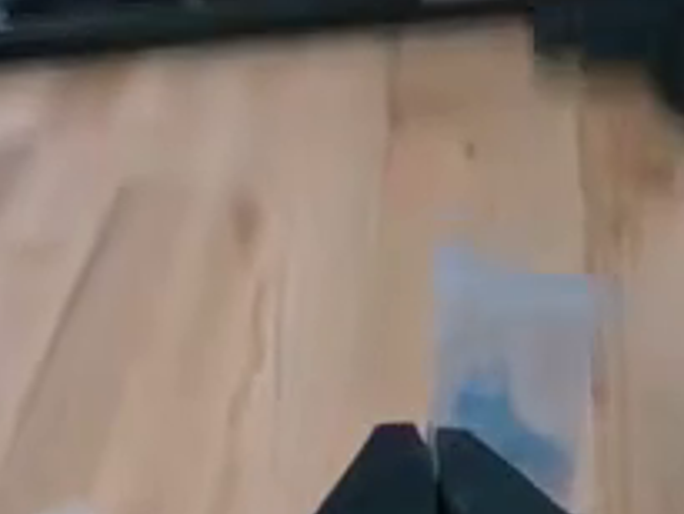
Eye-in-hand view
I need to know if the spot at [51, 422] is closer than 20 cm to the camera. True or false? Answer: False
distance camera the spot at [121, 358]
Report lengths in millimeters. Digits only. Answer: 436
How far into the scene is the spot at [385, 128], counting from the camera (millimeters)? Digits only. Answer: 528
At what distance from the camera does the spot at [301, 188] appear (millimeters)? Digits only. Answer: 501
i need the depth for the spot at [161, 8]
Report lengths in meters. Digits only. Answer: 0.632
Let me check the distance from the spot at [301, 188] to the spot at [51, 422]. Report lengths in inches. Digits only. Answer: 6.3
